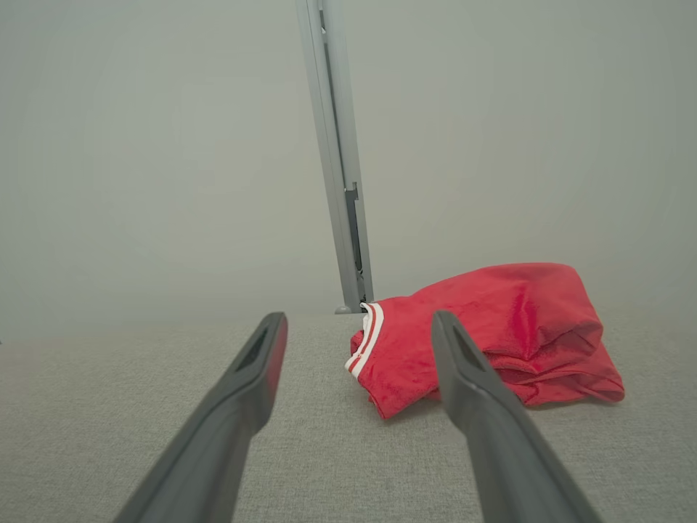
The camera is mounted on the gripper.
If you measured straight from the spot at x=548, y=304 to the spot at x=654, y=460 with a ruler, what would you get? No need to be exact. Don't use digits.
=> eleven centimetres
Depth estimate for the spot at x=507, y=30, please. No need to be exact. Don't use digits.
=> fifty-five centimetres
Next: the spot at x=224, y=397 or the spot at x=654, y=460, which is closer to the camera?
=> the spot at x=224, y=397
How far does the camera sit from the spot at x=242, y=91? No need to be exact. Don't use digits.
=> sixty-four centimetres
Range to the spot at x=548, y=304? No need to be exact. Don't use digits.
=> twenty-six centimetres
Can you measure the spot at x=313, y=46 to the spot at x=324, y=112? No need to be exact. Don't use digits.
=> eleven centimetres
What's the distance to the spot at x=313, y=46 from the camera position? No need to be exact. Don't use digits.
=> sixty centimetres
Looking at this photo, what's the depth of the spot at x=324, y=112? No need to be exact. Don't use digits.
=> sixty-four centimetres
